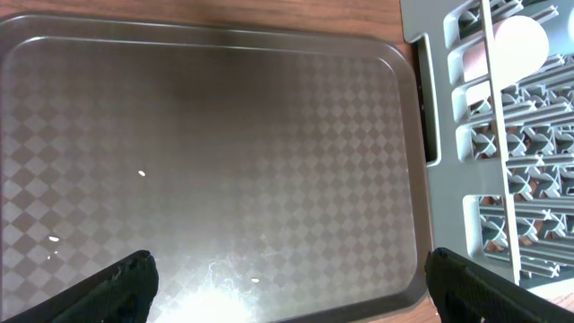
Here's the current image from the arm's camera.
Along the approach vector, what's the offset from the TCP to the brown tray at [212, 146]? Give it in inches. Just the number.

7.2

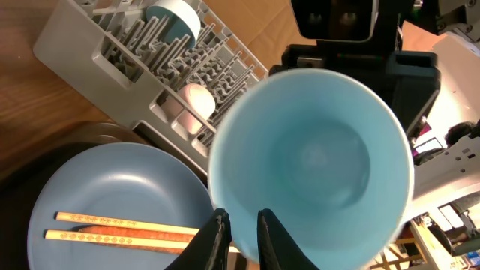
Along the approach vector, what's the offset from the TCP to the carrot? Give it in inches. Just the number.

4.1

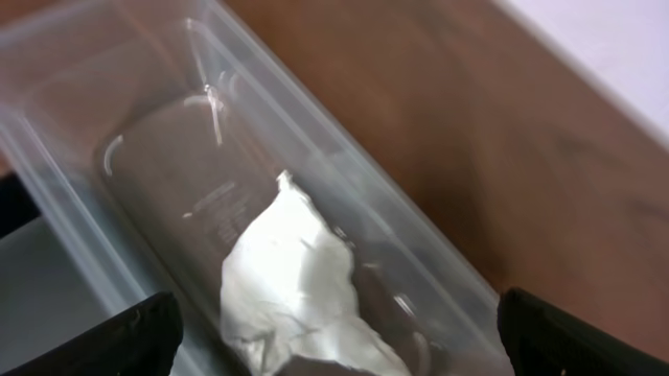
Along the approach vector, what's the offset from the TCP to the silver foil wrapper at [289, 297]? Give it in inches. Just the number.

3.7

